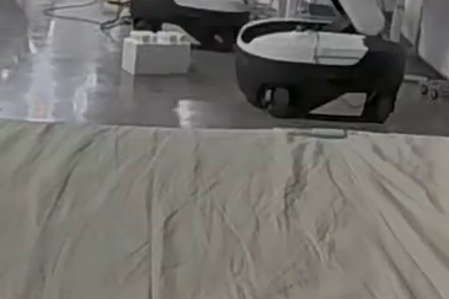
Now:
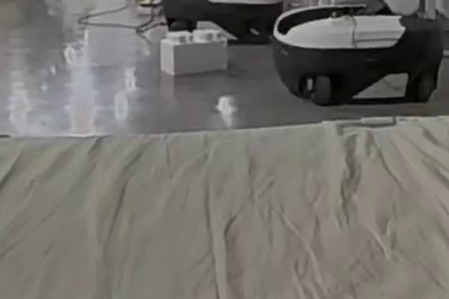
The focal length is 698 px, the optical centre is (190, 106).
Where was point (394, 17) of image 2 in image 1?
[358, 37]
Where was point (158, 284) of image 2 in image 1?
[92, 269]
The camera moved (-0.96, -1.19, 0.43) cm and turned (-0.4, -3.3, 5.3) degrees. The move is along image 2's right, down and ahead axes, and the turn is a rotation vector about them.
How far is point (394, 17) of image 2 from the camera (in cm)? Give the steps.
In image 1: (358, 37)
Lens distortion: too large to triangulate
Estimated depth ≈ 282.5 cm
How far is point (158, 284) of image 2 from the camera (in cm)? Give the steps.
In image 1: (92, 269)
Lens distortion: small
Corrected for the turn = (92, 269) rotated by (0.4, 3.3, -5.3) degrees = (148, 269)
Disparity in y = 269 - 284 = -15 px
Pixels from centre = 269 - 106 = 163 px
Depth = (focal length · move down - pixels from centre · move ahead) / disparity = (698 · (-1.19) - 163 · 0.43) / (-15) = (-830.62 - 70.09) / (-15) = -900.71 / (-15) = 60.0 cm
